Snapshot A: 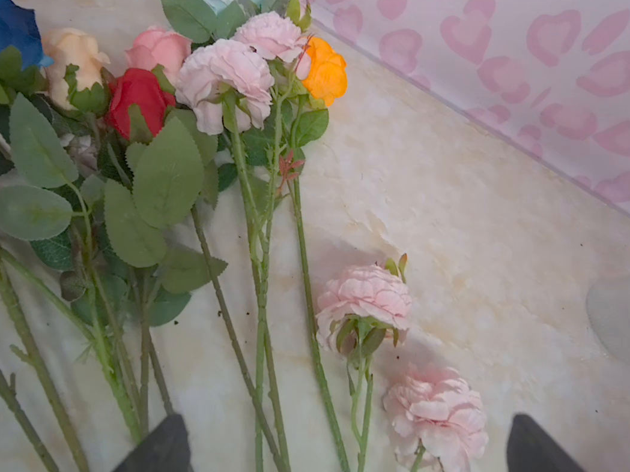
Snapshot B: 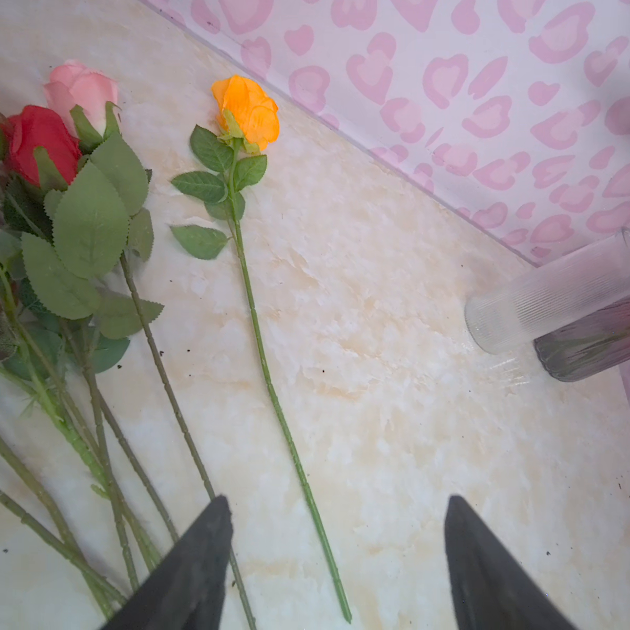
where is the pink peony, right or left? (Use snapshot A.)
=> Right.
